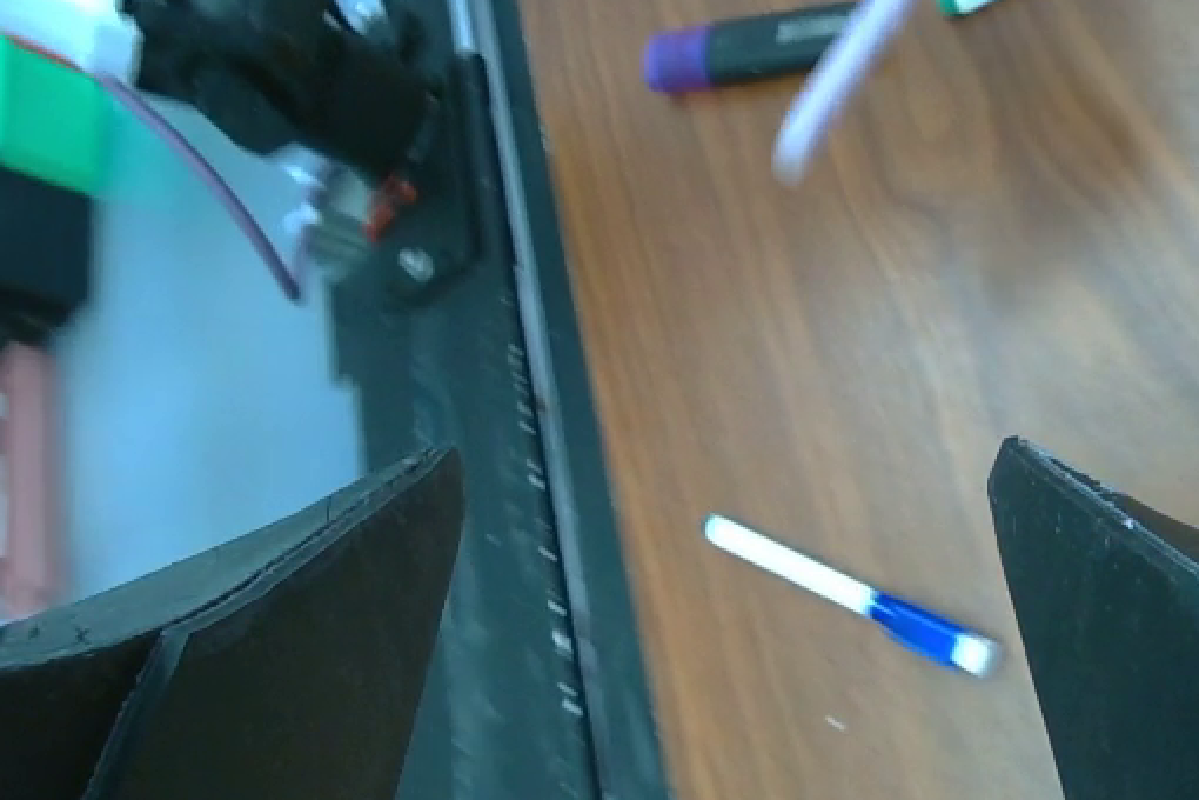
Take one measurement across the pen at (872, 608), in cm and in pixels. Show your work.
True size ≈ 10.9 cm
Edges: (706, 532), (995, 664)
Size in pixels = √((995 - 706)² + (664 - 532)²) = 318 px
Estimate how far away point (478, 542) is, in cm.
40.4
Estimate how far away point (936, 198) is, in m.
0.322
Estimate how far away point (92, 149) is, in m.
0.735
